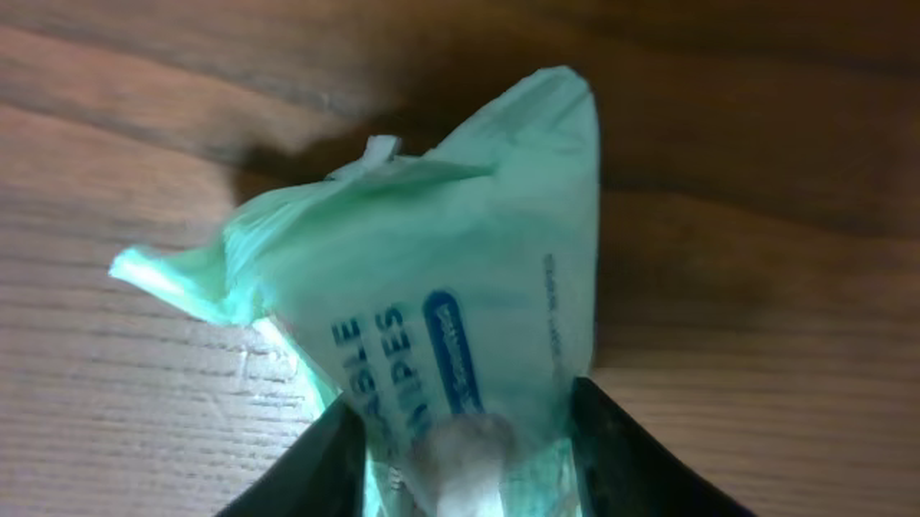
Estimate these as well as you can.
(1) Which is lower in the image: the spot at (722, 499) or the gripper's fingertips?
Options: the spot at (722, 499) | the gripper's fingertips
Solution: the spot at (722, 499)
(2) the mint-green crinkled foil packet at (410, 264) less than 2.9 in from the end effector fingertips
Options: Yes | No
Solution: Yes
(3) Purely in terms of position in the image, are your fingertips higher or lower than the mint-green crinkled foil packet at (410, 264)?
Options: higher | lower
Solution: lower
